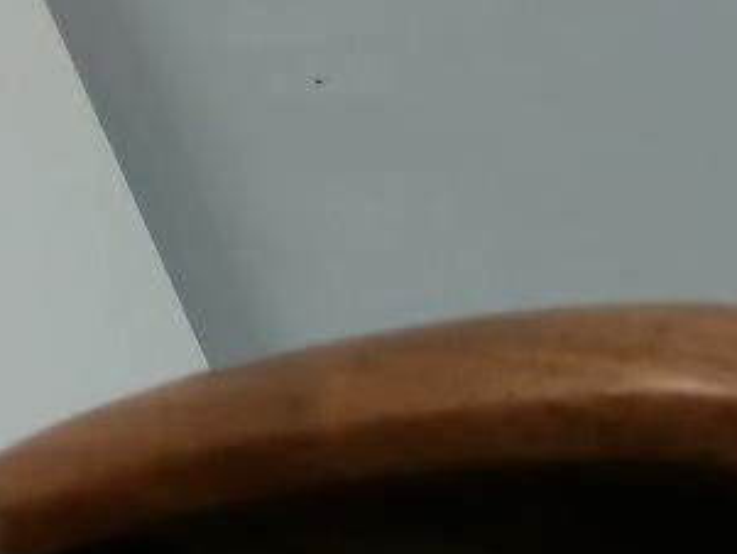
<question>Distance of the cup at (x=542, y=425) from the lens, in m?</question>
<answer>0.109 m</answer>
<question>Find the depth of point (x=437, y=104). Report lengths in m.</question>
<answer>0.516 m</answer>
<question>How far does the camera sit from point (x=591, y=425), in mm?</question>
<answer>108 mm</answer>
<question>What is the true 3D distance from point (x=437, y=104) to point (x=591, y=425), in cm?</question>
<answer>41.4 cm</answer>
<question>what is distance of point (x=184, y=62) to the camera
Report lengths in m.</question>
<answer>0.555 m</answer>
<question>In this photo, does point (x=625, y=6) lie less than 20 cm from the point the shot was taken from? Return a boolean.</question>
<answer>false</answer>
